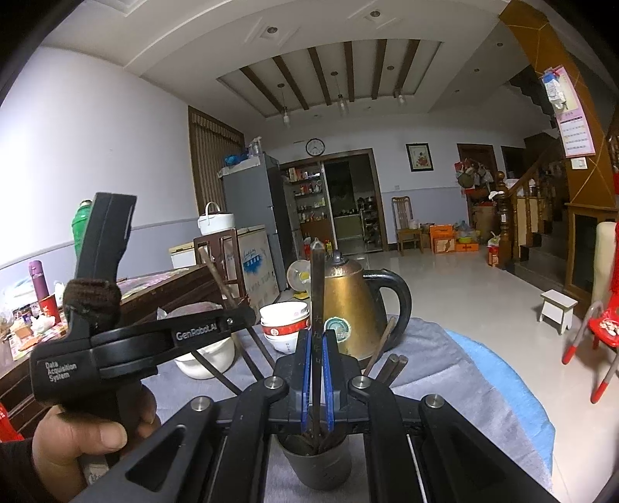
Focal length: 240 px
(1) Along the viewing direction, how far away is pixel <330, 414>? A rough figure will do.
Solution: Close to 7 centimeters.
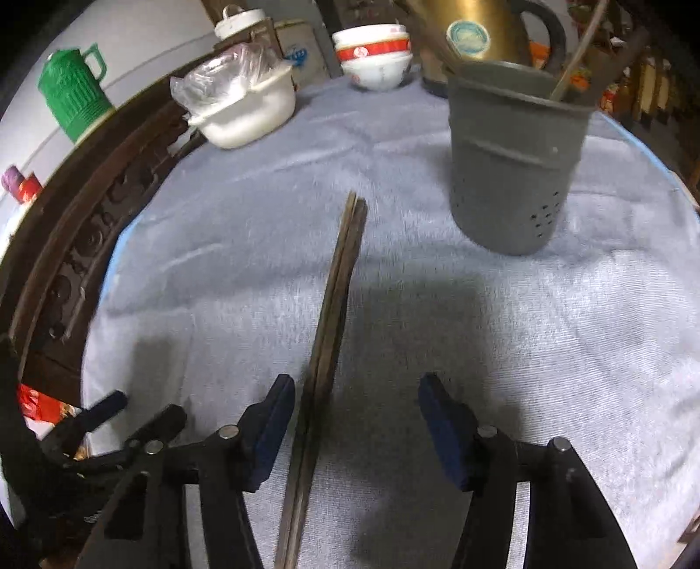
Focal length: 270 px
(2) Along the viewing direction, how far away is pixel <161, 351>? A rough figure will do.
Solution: Close to 18 centimeters.
